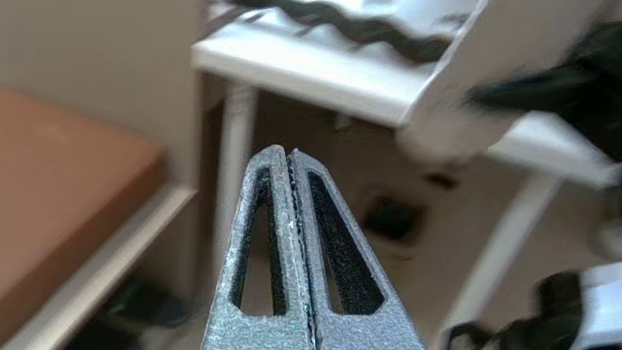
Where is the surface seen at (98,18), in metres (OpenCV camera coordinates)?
(-0.342, -0.253, 0.777)

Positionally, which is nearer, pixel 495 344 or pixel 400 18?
pixel 495 344

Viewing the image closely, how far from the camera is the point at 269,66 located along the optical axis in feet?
2.369

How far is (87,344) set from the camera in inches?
37.69

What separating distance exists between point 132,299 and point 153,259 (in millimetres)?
98

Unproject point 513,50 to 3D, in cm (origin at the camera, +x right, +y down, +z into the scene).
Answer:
(11.0, -6.9, 29.9)

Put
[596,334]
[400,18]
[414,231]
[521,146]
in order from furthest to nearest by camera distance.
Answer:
[414,231] → [400,18] → [521,146] → [596,334]

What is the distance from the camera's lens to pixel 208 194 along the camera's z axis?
1.026 meters

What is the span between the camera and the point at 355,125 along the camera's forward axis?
195.1 centimetres

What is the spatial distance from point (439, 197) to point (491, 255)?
2.788 ft

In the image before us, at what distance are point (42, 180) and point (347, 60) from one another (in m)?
0.497

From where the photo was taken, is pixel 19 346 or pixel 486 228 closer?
pixel 19 346

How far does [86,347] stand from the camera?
3.131ft

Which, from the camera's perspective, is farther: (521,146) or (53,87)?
(53,87)

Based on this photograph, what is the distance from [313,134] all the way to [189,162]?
3.288ft

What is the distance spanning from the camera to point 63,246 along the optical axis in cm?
65.3

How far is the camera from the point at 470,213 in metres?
1.658

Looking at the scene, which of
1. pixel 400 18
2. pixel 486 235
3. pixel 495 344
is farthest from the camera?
pixel 486 235

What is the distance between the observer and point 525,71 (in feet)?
1.029

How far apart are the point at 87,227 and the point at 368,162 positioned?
1202mm

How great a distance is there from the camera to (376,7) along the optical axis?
2.913ft

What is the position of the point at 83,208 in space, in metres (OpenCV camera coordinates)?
(-0.332, 0.049, 0.697)

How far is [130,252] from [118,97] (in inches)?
10.91
